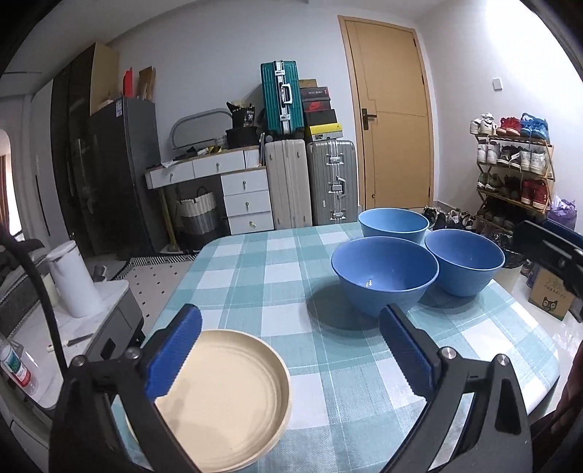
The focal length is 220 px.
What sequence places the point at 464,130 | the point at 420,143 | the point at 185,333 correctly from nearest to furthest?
the point at 185,333 → the point at 464,130 → the point at 420,143

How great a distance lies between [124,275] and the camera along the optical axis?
4.664 feet

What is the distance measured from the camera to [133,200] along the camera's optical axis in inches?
58.27

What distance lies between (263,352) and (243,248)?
39.4 centimetres

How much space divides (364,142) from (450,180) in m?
1.022

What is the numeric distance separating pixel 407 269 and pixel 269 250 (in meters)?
0.347

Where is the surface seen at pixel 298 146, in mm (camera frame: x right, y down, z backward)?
(62, -669, -1460)

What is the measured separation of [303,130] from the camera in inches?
58.74

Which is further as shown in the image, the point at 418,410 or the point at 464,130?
the point at 464,130

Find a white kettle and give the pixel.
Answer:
[71,278]

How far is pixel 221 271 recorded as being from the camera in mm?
499

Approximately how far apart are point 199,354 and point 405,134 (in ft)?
7.945

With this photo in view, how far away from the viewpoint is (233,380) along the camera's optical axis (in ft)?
0.741

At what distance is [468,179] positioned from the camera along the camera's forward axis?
1.557 m

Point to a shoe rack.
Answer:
(514, 175)

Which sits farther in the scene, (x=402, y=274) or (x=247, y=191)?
(x=247, y=191)

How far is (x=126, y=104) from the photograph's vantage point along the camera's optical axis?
117.9 cm

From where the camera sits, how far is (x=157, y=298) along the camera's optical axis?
1.135m

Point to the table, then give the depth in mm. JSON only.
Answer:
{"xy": [255, 277], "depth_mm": 467}

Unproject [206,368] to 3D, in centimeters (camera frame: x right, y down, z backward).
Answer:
(-10.7, 16.3, -24.3)
